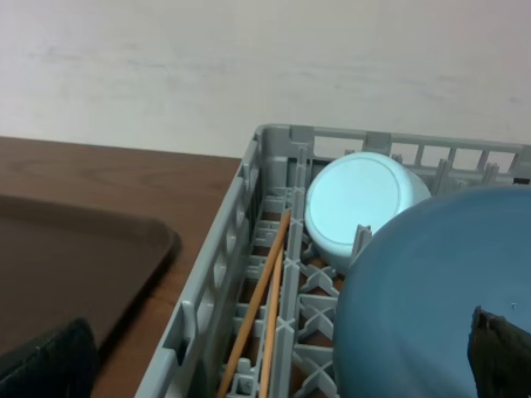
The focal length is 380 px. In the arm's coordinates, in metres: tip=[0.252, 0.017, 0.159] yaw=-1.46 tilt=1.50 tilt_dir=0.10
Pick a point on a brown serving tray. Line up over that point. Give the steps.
Brown serving tray: pixel (21, 265)
Spot straight below the gripper: below the picture
Error right in the picture ≈ -0.243 m
Error up in the picture ≈ 0.230 m
Picture right, in the arm's axes = (cos(yaw), sin(yaw)) = (cos(-1.46), sin(-1.46)) = (0.111, -0.994)
Picture up, in the arm's axes = (-sin(yaw), cos(yaw)) = (0.994, 0.111)
Move = error right * picture right + error up * picture up = -0.243 * (0.111, -0.994) + 0.230 * (0.994, 0.111) = (0.202, 0.267) m
Target = tip + move = (0.252, 0.017) + (0.202, 0.267) = (0.454, 0.284) m
Length of the move = sqrt(0.202^2 + 0.267^2) = 0.335 m
Lined up before moving (within 0.02 m)? 0.335 >= 0.02, so no
